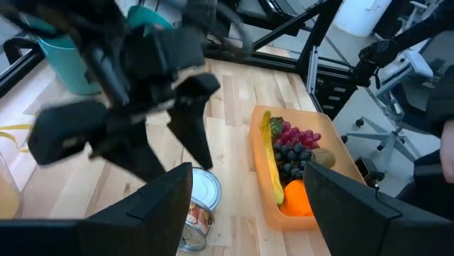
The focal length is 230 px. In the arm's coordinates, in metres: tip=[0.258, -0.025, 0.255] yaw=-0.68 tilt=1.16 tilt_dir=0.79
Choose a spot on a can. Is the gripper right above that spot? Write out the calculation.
Can: at (201, 217)
Where the gripper would land: below the picture
Gap right in the picture ≈ -0.004 m
Gap up in the picture ≈ 0.066 m
Picture right, in the arm's axes = (cos(yaw), sin(yaw)) = (cos(-0.68), sin(-0.68)) = (0.778, -0.629)
Picture up, in the arm's axes = (-sin(yaw), cos(yaw)) = (0.629, 0.778)
Move = gap right * picture right + gap up * picture up = -0.004 * (0.778, -0.629) + 0.066 * (0.629, 0.778) = (0.038, 0.054) m
Goal = tip + move = (0.258, -0.025) + (0.038, 0.054) = (0.296, 0.029) m
Distance to move = sqrt(0.038^2 + 0.054^2) = 0.066 m
Lined up (within 0.02 m)? 0.066 >= 0.02, so no
